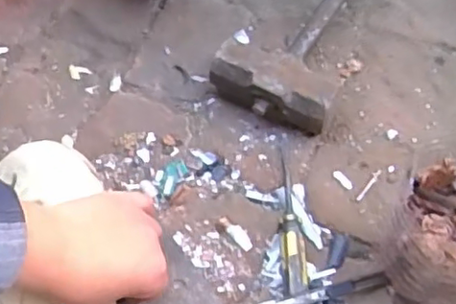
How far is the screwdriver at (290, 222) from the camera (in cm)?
57.1
